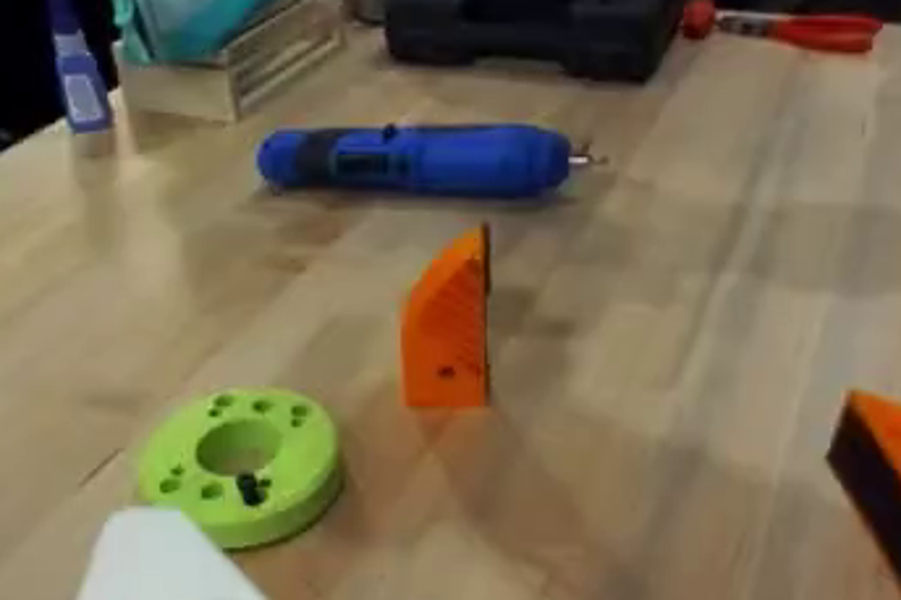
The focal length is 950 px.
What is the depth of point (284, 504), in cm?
39.0
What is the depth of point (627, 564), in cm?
38.2
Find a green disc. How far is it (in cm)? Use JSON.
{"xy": [242, 478], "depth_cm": 39.1}
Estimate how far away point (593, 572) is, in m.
0.379
